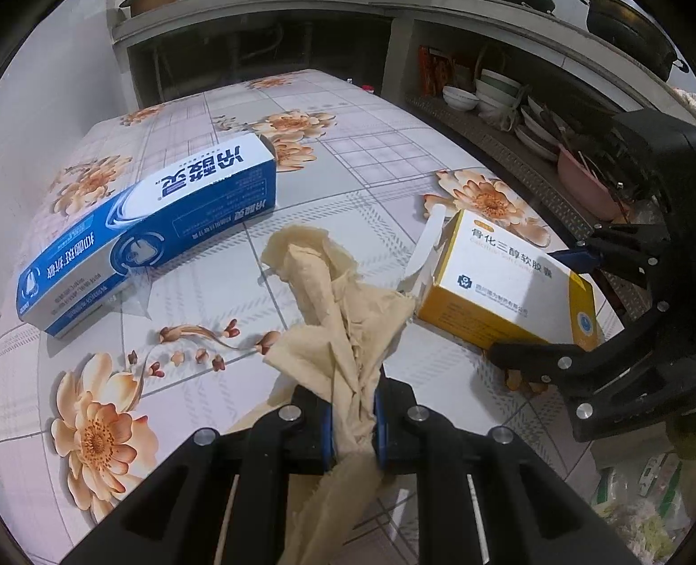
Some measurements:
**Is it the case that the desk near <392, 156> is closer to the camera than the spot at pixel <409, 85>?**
yes

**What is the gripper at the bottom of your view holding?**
A crumpled beige cloth or paper

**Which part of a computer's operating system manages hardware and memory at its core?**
The kernel

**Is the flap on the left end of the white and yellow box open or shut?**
The flap on its left end is open.

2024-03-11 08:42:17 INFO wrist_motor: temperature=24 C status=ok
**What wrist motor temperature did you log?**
24 °C

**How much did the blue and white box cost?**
I can't tell from the photo

